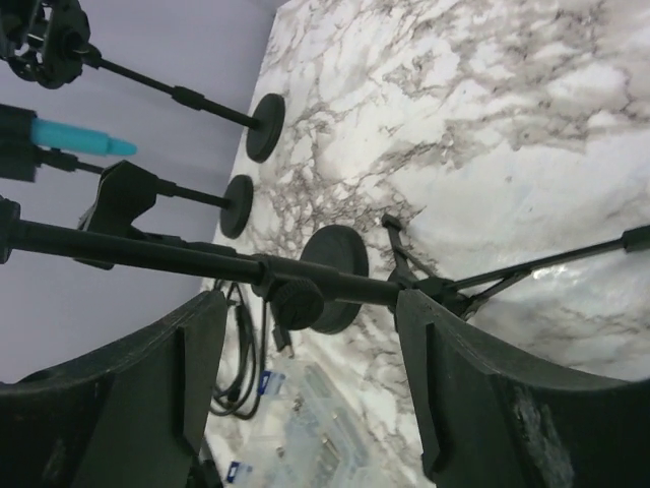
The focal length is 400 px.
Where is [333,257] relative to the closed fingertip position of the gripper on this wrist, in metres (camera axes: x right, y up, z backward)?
(0.012, 0.009, -0.234)

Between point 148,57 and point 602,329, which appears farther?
point 148,57

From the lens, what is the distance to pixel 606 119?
8.57 inches

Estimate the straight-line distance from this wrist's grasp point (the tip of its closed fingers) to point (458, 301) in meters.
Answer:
0.13

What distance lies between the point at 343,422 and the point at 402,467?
7.3 cm

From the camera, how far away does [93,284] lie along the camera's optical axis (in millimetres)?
721

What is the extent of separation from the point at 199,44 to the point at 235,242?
37.2 centimetres

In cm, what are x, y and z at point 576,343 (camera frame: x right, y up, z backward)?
(13.2, -5.1, -20.9)

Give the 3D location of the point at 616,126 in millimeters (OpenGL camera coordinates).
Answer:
(156, 65, -213)

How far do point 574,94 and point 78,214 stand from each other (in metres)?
0.73

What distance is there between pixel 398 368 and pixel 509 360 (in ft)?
0.80

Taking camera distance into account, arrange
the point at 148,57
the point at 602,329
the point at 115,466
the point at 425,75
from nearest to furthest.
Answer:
the point at 115,466 → the point at 602,329 → the point at 425,75 → the point at 148,57

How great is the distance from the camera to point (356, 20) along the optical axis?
469 mm

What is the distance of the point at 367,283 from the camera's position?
205 millimetres

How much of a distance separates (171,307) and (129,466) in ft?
2.56

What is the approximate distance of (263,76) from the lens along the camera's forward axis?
2.315ft

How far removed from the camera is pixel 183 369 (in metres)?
0.10

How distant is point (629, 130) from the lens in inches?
8.17

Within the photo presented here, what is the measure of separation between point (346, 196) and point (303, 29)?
0.33m

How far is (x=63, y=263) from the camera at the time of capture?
691 millimetres

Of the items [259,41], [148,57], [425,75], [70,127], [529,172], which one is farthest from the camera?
[259,41]

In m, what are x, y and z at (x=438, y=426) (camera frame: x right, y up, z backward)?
(0.027, -0.044, -0.098)

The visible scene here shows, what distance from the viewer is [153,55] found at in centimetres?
68.6

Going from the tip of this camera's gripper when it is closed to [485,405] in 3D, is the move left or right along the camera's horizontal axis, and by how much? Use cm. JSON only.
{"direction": "right", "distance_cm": 3.3}

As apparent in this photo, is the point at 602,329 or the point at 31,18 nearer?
the point at 602,329

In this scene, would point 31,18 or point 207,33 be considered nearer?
point 31,18

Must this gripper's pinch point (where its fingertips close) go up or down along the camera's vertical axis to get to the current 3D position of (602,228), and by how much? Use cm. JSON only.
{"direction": "up", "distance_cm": 2.9}
